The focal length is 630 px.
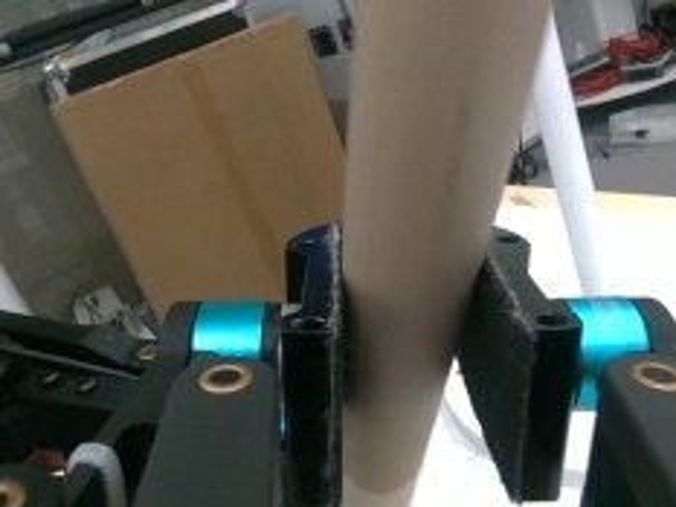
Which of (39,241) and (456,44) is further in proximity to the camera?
(39,241)

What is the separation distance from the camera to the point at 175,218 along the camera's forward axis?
5.377 feet

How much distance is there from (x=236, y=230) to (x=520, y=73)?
168.1cm

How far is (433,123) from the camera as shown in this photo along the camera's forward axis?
7.2 cm

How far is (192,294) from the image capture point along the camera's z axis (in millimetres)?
1690

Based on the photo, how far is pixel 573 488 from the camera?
30.0 cm

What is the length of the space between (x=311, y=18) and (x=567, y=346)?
7.341 feet

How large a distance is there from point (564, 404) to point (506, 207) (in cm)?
57.3

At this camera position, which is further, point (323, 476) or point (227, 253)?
point (227, 253)

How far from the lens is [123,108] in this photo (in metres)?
1.55

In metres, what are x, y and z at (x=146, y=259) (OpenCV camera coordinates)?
(-0.490, 0.015, 1.613)

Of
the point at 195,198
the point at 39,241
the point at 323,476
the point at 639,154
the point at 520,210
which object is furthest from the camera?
the point at 639,154

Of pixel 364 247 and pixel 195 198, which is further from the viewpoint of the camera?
pixel 195 198

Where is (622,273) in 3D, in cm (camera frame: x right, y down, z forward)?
(19.3, 1.4, 42.8)

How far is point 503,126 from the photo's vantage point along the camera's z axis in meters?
0.07

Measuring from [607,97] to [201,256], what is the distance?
5.821 ft

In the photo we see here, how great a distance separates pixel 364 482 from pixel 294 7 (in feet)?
7.35

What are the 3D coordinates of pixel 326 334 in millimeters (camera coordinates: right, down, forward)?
(-1, 10, 78)

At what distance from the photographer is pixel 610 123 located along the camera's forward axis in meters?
2.51

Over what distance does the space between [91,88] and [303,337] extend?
5.709 ft

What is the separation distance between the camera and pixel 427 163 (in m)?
0.07

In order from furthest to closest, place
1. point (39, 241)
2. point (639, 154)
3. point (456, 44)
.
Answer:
1. point (639, 154)
2. point (39, 241)
3. point (456, 44)

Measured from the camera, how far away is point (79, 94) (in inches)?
59.31
